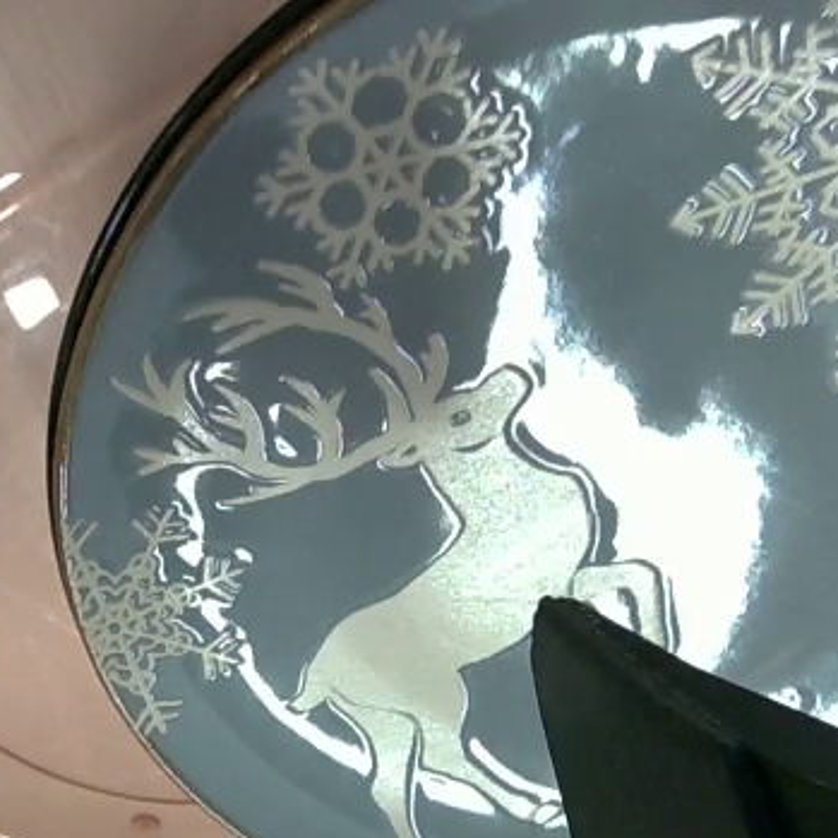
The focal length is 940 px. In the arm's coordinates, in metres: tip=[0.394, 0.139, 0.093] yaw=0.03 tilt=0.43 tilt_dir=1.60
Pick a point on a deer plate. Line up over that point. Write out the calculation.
Deer plate: at (567, 428)
Going straight down, the gripper lands at: (257, 498)
Offset right in the picture ≈ 0.061 m
Offset up in the picture ≈ 0.012 m
Picture right, in the arm's axes = (cos(yaw), sin(yaw)) = (cos(0.03), sin(0.03)) = (1.000, 0.030)
Picture up, in the arm's axes = (-sin(yaw), cos(yaw)) = (-0.030, 1.000)
Move = offset right × picture right + offset up × picture up = 0.061 × (1.000, 0.030) + 0.012 × (-0.030, 1.000) = (0.061, 0.014) m
New position = tip + move = (0.394, 0.139) + (0.061, 0.014) = (0.455, 0.153) m
Length of the move = √(0.061² + 0.014²) = 0.063 m
Lined up before the move (within 0.02 m)? 0.063 ≥ 0.02, so no
